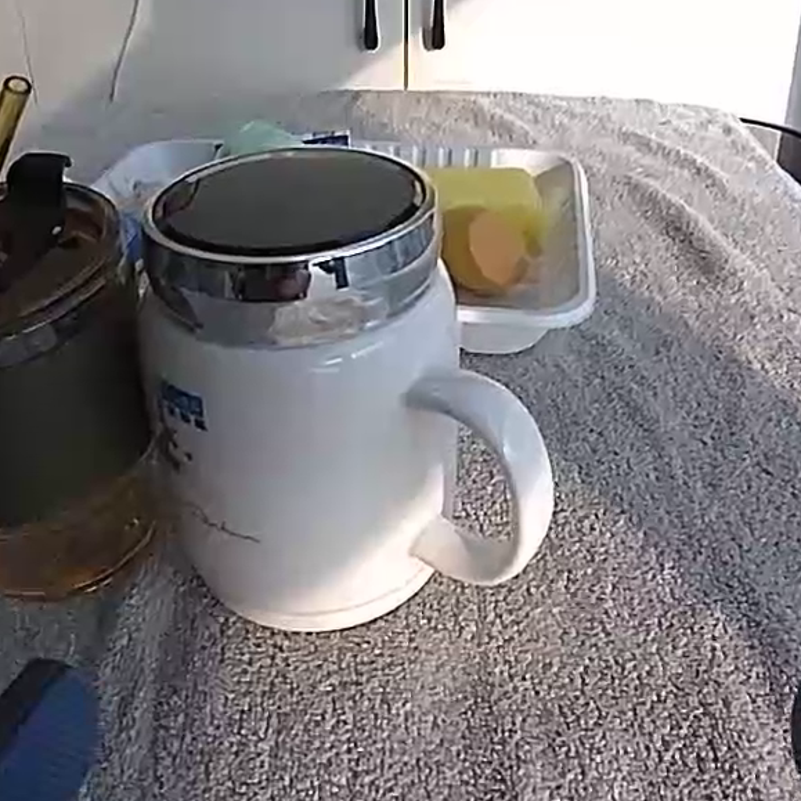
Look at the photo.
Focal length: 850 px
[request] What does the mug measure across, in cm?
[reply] ~8.2 cm.
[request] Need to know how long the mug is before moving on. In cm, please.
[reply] ~13.7 cm.
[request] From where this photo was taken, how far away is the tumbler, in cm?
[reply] ~19.3 cm.
